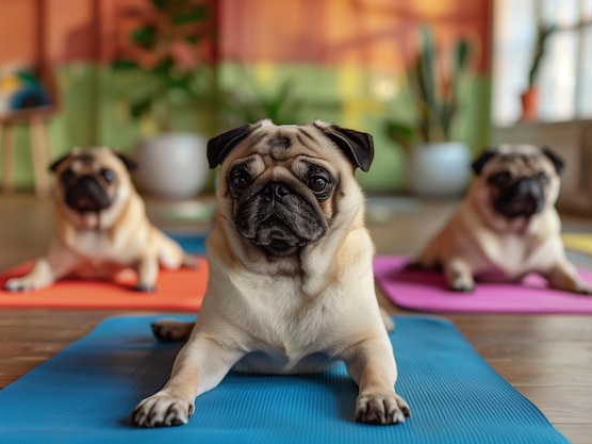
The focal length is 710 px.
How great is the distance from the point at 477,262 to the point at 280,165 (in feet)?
5.92

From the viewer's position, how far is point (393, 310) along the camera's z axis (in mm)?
2726

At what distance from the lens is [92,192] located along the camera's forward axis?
9.90 feet

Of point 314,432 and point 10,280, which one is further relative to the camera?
point 10,280

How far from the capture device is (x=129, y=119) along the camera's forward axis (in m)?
9.34

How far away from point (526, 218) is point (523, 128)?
5.81 m

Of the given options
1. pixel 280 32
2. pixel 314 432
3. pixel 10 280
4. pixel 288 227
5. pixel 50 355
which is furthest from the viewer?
pixel 280 32

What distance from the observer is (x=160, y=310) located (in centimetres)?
267

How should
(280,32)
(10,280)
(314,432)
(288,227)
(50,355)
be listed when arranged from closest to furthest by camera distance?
(314,432)
(288,227)
(50,355)
(10,280)
(280,32)

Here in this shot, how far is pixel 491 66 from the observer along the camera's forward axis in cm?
942

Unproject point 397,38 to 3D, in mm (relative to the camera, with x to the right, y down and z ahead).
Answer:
(1342, -2416, 9312)

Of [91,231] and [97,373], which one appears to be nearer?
[97,373]

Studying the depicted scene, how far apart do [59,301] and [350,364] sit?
60.2 inches

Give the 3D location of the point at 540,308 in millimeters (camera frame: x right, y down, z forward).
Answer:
(947, 334, 2731)

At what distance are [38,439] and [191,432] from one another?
281 mm

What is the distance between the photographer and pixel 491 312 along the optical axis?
268 centimetres

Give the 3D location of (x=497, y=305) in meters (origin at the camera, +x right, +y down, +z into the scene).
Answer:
(0.79, 0.33, 2.77)

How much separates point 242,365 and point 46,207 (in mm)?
6042

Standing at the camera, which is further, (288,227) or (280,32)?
(280,32)

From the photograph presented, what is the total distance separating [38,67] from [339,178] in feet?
28.2

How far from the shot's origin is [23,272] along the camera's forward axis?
3.40 meters

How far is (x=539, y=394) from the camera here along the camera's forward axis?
67.0 inches

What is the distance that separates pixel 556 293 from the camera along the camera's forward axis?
3.04m
